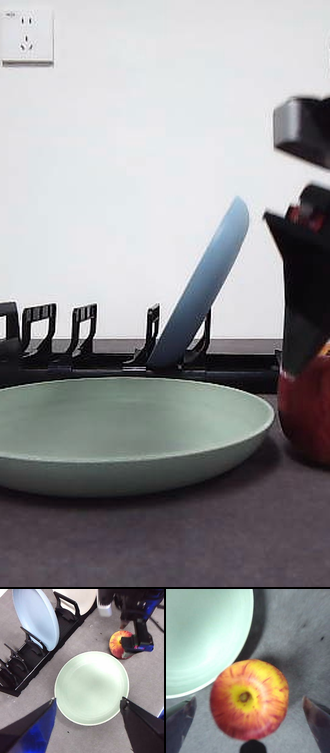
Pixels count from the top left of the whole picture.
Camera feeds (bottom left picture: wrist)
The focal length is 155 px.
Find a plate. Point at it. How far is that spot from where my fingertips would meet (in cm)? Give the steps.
Where the fingertips would meet: pixel (88, 702), depth ~ 13.3 cm
Plate: pixel (92, 687), depth ~ 43.0 cm
Ahead = object depth - fingertip depth = 43.0 - 13.3 = 29.7 cm
Right of the fingertips ~ 0.9 cm
Down from the fingertips ~ 1.8 cm
Total distance = sqrt(ahead**2 + right**2 + down**2) = sqrt(29.7**2 + 0.9**2 + 1.8**2) = 29.8 cm
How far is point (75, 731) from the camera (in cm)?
39.8
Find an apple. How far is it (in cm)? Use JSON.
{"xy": [115, 645], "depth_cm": 39.6}
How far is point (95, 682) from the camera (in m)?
0.433
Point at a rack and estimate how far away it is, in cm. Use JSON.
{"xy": [28, 654], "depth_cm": 52.6}
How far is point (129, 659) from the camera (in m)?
0.437
